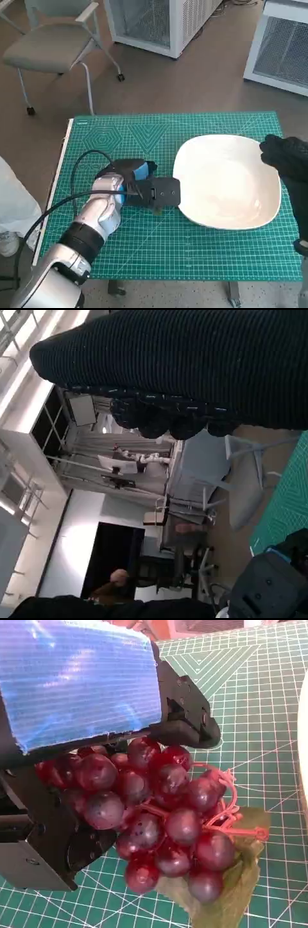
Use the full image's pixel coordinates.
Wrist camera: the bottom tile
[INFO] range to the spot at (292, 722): 19.0 centimeters
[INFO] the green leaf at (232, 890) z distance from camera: 11.7 centimeters
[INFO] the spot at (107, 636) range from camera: 6.3 centimeters
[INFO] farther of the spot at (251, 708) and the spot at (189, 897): the spot at (251, 708)
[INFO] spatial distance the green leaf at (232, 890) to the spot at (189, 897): 2.3 centimeters
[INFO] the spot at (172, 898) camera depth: 13.2 centimeters
